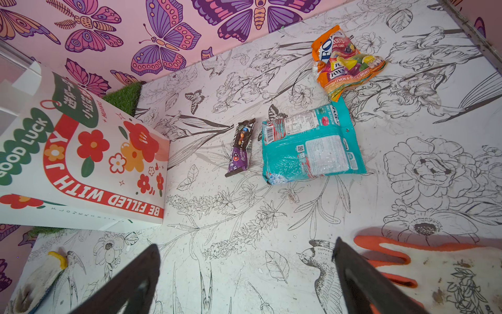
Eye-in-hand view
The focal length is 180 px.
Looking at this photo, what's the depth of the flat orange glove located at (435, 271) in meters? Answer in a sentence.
In this image, the depth of the flat orange glove located at (435, 271) is roughly 0.204 m.
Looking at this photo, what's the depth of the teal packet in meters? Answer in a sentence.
In this image, the depth of the teal packet is roughly 0.308 m.
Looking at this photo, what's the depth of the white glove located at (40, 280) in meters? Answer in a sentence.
In this image, the depth of the white glove located at (40, 280) is roughly 0.441 m.
